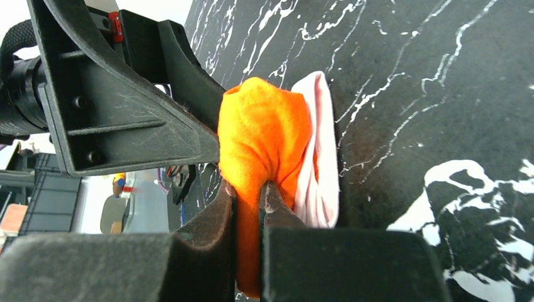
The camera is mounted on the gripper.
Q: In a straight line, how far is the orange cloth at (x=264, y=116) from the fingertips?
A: I estimate 1.5 in.
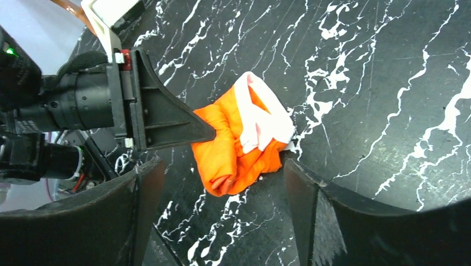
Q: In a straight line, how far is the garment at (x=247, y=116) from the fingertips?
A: I estimate 4.6 in.
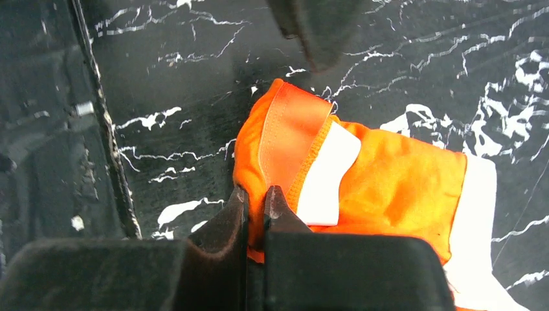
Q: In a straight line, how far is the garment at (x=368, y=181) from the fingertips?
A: I estimate 2.4 in.
